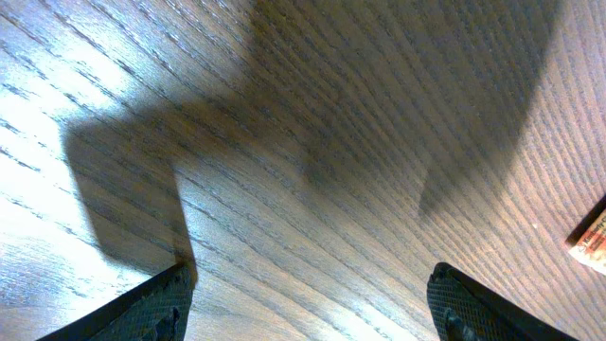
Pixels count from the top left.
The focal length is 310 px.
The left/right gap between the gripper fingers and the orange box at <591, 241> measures 5.1 in right.
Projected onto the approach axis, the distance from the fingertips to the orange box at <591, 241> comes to 1.5 in.
